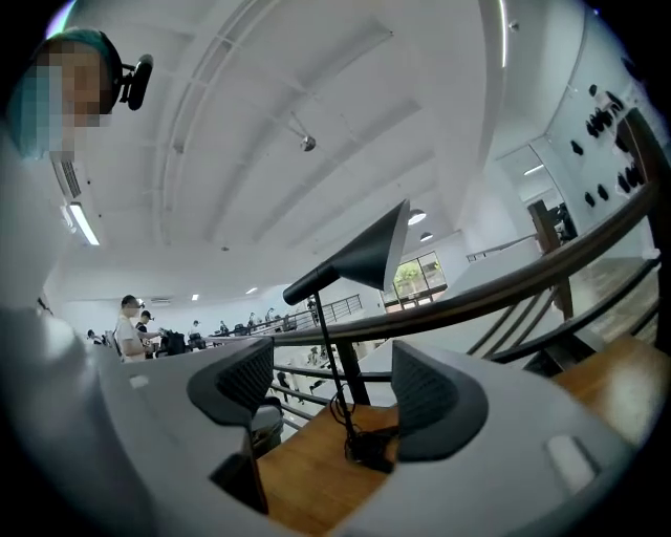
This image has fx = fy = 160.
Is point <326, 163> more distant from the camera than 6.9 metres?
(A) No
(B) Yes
(A) No
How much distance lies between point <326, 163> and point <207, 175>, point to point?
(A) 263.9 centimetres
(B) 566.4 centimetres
(A) 263.9 centimetres
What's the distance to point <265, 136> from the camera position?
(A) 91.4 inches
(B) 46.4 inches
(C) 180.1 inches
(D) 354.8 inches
(A) 91.4 inches
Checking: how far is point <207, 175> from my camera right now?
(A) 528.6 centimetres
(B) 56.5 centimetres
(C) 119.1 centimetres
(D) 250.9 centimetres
(D) 250.9 centimetres
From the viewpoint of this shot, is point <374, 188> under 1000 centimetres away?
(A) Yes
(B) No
(A) Yes
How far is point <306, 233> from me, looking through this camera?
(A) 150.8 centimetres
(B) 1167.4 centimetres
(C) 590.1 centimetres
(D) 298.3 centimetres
(C) 590.1 centimetres
